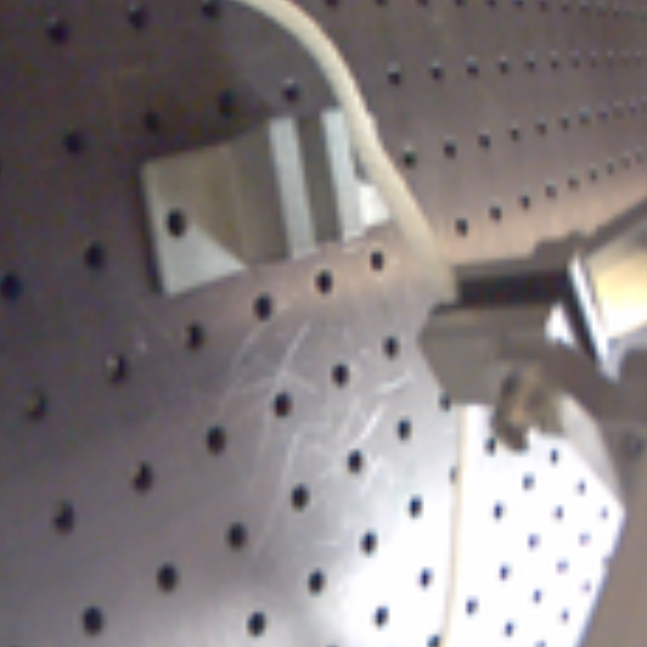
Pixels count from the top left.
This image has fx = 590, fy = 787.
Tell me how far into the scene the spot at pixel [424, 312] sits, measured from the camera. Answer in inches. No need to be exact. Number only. 9
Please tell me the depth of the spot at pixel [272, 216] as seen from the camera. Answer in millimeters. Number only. 160
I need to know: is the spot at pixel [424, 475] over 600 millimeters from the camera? Nope.
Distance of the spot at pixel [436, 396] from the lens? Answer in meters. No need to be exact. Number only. 0.23
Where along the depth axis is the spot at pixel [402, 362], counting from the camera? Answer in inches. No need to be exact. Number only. 9
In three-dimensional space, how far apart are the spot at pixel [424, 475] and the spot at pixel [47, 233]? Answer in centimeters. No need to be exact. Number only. 15
